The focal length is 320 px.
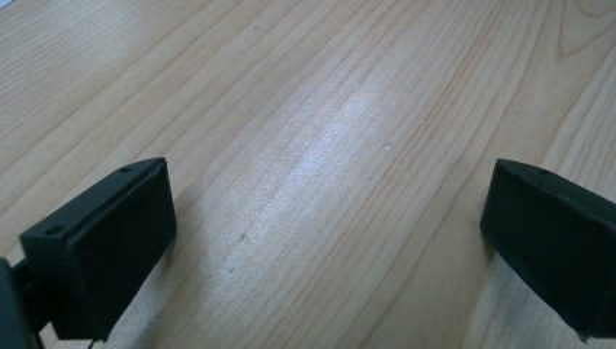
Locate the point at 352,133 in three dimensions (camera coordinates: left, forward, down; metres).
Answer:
(-0.015, 0.111, -0.015)

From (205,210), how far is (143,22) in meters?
0.09

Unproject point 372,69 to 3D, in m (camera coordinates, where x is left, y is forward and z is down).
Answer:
(-0.025, 0.121, -0.041)

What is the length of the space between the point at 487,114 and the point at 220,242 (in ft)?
0.34

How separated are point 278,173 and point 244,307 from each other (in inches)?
1.64

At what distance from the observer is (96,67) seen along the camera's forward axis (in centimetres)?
11.9

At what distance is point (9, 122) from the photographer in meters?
0.11

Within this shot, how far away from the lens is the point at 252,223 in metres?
0.10

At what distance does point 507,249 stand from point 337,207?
4.7 centimetres

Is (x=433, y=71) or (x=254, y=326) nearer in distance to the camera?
(x=254, y=326)

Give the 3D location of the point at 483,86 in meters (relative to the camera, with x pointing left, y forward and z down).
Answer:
(-0.067, 0.120, -0.034)

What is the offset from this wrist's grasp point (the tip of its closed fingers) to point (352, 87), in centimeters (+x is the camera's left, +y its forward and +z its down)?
(-0.7, 0.4, -4.0)

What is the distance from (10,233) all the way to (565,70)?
0.670 ft

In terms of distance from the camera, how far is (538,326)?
0.09m

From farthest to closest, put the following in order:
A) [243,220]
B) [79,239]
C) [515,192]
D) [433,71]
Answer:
[433,71], [243,220], [515,192], [79,239]

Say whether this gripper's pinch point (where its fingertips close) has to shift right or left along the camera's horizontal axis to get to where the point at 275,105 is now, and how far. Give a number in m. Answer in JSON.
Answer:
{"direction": "left", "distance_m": 0.021}

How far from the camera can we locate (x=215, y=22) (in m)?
0.13

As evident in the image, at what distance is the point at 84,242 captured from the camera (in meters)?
0.06

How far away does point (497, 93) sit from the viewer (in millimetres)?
119

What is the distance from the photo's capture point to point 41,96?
11.4cm

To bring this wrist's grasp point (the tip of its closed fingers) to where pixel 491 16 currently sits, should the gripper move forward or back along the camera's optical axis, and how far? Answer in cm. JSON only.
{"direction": "forward", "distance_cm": 2.1}

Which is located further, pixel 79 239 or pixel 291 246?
pixel 291 246

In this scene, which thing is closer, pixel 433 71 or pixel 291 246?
pixel 291 246

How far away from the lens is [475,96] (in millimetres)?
118

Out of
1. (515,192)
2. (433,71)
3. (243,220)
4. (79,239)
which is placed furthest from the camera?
(433,71)

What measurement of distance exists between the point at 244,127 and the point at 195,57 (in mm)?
38

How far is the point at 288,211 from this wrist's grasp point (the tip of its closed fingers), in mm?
21
